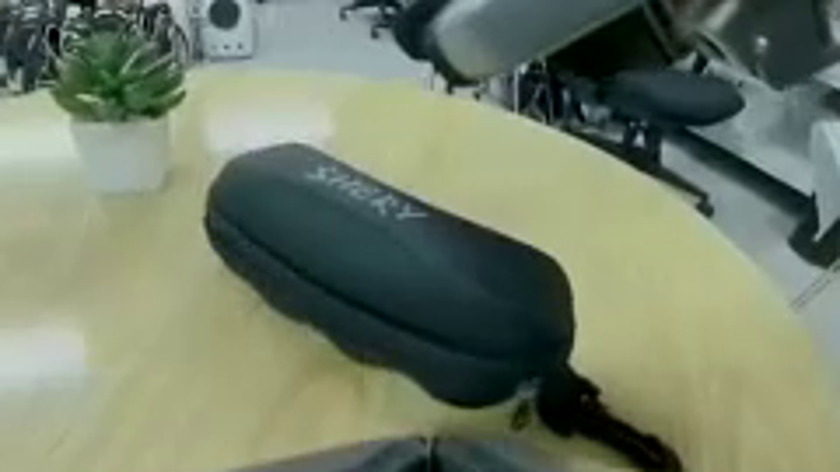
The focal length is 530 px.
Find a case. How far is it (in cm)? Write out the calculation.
Position in the image: (386, 274)
Edge pixels: (420, 385), (490, 229)
Span in pixels = √((490 − 420)² + (385 − 229)²) = 171 px
Actual span ≈ 5.6 cm
Depth = focal length × actual span ÷ span in pixels = 530 × 5.6 ÷ 171 = 17.4 cm
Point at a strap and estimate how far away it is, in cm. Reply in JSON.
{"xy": [603, 424], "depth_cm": 17.4}
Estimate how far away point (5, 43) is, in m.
1.957
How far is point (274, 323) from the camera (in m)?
0.206
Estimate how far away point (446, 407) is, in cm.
17.9
